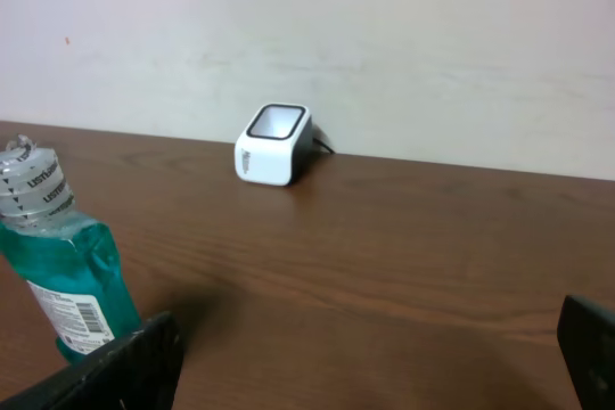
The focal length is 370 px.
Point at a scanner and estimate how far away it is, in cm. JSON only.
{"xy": [273, 144], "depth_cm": 49.5}
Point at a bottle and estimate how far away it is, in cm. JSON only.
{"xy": [57, 273], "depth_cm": 20.4}
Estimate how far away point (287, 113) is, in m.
0.543
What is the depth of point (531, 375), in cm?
27.0
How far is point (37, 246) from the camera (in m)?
0.196
